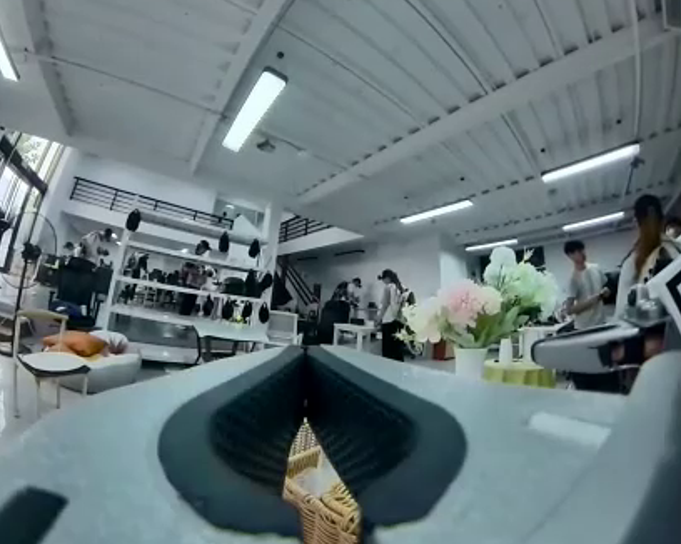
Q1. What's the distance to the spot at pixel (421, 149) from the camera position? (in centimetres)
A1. 262.1

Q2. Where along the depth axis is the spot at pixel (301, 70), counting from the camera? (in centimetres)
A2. 171.0

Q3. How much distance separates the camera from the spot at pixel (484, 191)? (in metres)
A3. 3.779

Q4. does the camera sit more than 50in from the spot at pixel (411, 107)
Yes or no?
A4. yes

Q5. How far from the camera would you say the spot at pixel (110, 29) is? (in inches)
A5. 36.2

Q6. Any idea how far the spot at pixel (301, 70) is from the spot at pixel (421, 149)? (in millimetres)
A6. 1590

